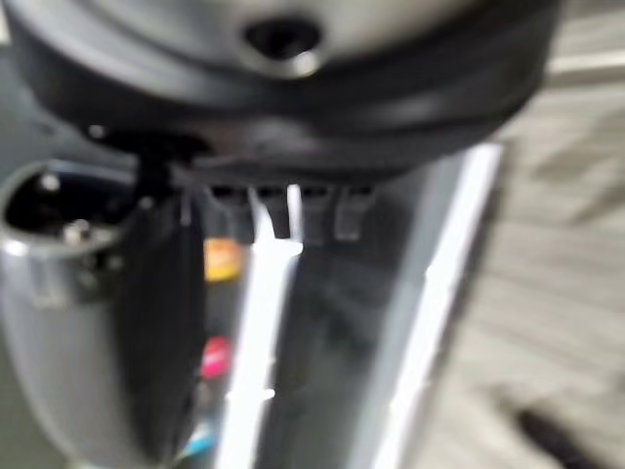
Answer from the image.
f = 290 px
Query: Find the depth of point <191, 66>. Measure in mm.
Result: Around 40 millimeters.
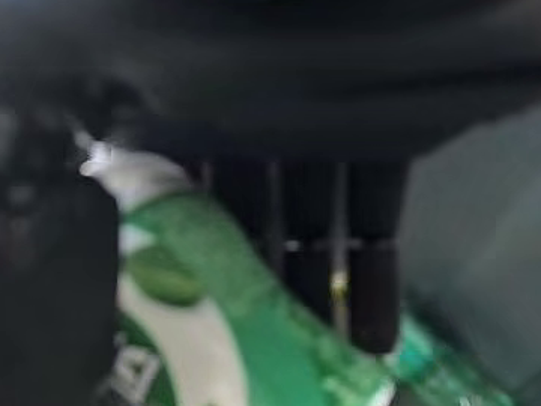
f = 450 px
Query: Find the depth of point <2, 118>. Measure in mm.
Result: Around 57 millimeters.
